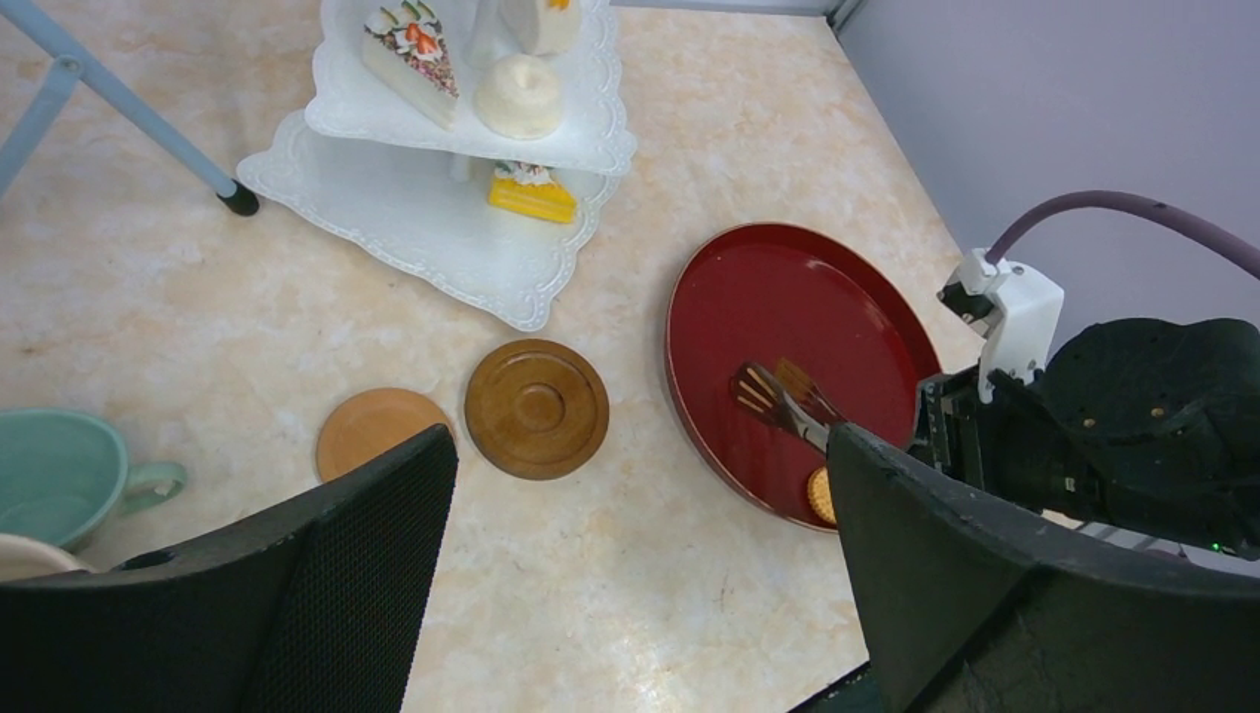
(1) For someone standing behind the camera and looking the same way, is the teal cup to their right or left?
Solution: Left.
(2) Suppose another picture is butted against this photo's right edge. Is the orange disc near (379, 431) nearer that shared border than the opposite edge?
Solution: No.
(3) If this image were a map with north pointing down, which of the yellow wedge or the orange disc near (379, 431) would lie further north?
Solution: The orange disc.
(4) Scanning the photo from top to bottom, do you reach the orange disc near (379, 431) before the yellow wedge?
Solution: No.
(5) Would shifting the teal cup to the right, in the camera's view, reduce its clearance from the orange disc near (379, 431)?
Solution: Yes.
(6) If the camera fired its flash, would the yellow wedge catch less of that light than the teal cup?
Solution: Yes.
